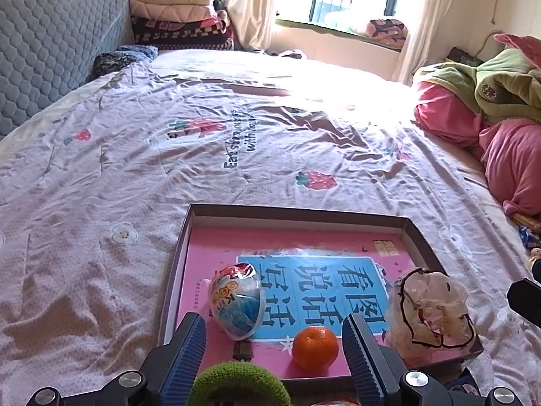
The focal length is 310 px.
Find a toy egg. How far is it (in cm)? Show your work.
Position in the image: (236, 288)
Edge pixels: (226, 267), (249, 336)
Size in the image = sqrt((249 - 226)^2 + (336 - 267)^2) = 73 px
Physical size ≈ 6.3 cm
Depth = focal length * physical size / size in the image = 310 * 6.3 / 73 = 26.8 cm
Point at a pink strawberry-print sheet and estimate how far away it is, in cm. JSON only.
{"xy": [53, 297], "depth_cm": 24.6}
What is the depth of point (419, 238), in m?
0.386
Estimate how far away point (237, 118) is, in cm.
64.3
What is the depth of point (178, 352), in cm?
9.0
